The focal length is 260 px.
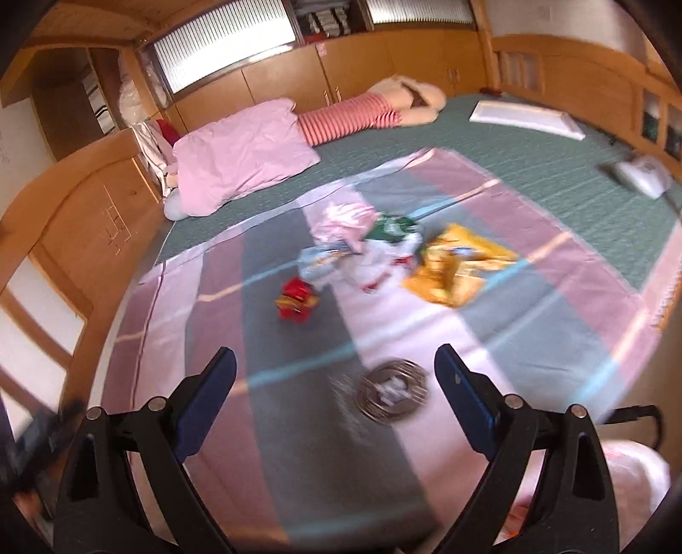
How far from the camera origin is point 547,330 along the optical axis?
241mm

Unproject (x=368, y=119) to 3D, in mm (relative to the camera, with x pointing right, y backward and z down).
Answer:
(122, -899, -618)

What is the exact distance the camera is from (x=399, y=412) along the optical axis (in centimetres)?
24.2

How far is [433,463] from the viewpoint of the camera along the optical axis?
0.194 metres

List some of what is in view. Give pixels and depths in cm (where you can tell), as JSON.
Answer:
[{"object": "round metal disc", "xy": [393, 395], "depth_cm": 25.8}, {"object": "pink pillow", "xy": [243, 154], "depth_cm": 76.0}, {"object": "striped sheet", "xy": [426, 333], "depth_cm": 29.8}, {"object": "red wrapper", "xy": [297, 301], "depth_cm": 36.5}, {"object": "pink bag", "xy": [631, 477]}, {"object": "yellow wrapper", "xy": [458, 266], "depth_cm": 28.0}]

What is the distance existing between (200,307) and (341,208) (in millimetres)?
317

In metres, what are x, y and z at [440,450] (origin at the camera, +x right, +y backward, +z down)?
(0.101, -0.201, 0.170)

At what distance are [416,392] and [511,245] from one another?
27.2cm

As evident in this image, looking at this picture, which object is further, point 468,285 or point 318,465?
point 468,285

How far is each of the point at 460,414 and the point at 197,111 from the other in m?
1.473

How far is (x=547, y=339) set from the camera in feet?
0.768

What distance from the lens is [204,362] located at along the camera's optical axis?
13.98 inches

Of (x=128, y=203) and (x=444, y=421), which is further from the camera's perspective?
(x=128, y=203)

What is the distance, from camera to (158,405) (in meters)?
0.062

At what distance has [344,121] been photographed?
89.2 cm

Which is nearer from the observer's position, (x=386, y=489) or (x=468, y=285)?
(x=386, y=489)

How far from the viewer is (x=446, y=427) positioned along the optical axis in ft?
0.709

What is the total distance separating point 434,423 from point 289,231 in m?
0.448
